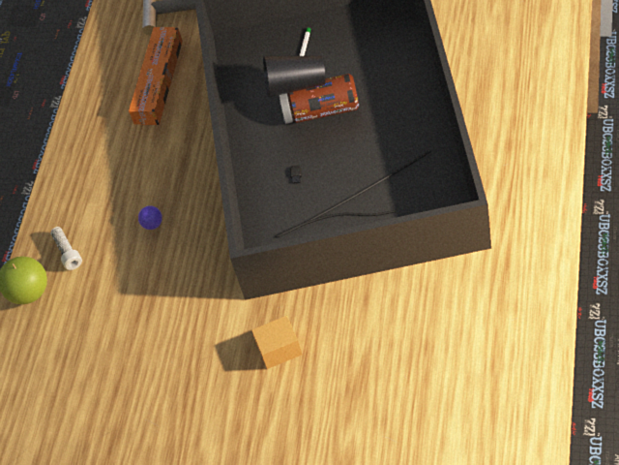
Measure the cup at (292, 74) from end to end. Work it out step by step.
True span ≈ 10.2 cm
Edge pixels: (264, 77), (324, 71)
Span in pixels = √((324 - 264)² + (77 - 71)²) = 60 px
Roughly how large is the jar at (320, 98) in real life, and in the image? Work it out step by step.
True span ≈ 13.0 cm
Edge pixels: (280, 107), (355, 91)
Span in pixels = √((355 - 280)² + (107 - 91)²) = 77 px
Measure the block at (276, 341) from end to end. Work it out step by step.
True span ≈ 6.4 cm
Edge pixels: (269, 322), (285, 361)
Span in pixels = √((285 - 269)² + (361 - 322)²) = 42 px
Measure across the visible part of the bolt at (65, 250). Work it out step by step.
True span ≈ 8.2 cm
Edge pixels: (52, 228), (76, 268)
Span in pixels = √((76 - 52)² + (268 - 228)²) = 47 px
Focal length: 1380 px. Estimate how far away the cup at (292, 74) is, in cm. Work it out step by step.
Distance from the camera = focal length × true span / span in pixels = 1380 × 10.2 / 60 = 234.6 cm
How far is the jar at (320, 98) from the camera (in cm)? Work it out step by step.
Distance from the camera = focal length × true span / span in pixels = 1380 × 13.0 / 77 = 233.0 cm
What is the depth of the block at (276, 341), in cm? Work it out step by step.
Distance from the camera = focal length × true span / span in pixels = 1380 × 6.4 / 42 = 210.3 cm
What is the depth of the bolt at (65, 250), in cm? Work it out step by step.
Distance from the camera = focal length × true span / span in pixels = 1380 × 8.2 / 47 = 240.8 cm
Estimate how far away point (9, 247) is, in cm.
346.4
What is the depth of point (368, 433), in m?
2.032
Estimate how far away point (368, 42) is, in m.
2.471
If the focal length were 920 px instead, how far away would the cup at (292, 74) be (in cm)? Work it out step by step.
Distance from the camera = focal length × true span / span in pixels = 920 × 10.2 / 60 = 156.4 cm
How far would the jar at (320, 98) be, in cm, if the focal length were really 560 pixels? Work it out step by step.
Distance from the camera = focal length × true span / span in pixels = 560 × 13.0 / 77 = 94.5 cm
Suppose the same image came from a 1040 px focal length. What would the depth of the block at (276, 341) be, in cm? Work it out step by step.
Distance from the camera = focal length × true span / span in pixels = 1040 × 6.4 / 42 = 158.5 cm
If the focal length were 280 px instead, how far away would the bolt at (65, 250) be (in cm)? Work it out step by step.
Distance from the camera = focal length × true span / span in pixels = 280 × 8.2 / 47 = 48.9 cm
